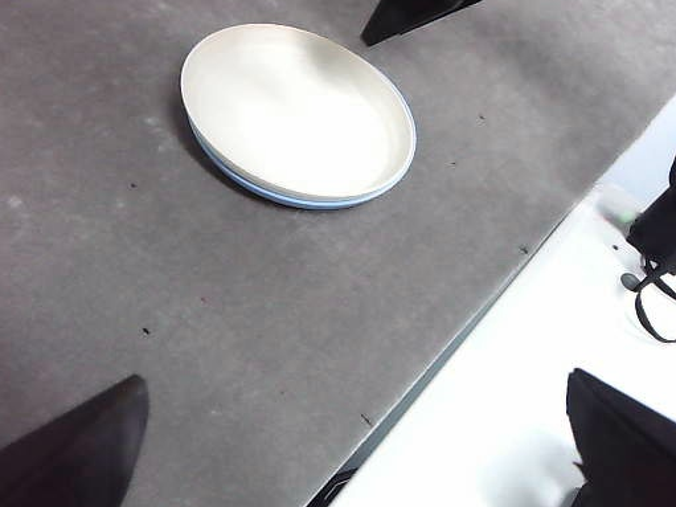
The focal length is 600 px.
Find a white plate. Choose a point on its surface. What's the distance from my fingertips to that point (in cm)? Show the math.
Where the fingertips would meet: at (364, 388), depth ≈ 12.3 cm
White plate: at (291, 110), depth ≈ 53.7 cm
Ahead = object depth - fingertip depth = 53.7 - 12.3 = 41.4 cm
Right of the fingertips ≈ -6.1 cm
Down from the fingertips ≈ -14.9 cm
Straight-line distance = √(ahead² + right² + down²) = √(41.4² + (-6.1)² + (-14.9)²) = 44.4 cm
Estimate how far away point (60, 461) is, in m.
0.092
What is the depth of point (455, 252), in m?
0.510
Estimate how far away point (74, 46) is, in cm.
52.1
